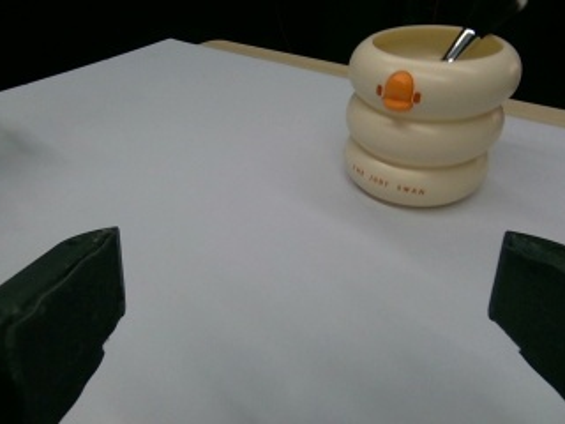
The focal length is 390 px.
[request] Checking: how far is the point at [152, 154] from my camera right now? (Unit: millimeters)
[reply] 347mm
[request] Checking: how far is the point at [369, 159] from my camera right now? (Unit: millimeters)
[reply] 262mm
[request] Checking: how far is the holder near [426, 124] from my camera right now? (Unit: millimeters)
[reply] 229mm
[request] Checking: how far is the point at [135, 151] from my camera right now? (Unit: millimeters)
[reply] 354mm
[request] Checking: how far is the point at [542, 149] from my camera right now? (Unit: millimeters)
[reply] 319mm
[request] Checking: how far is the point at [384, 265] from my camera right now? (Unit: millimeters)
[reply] 228mm
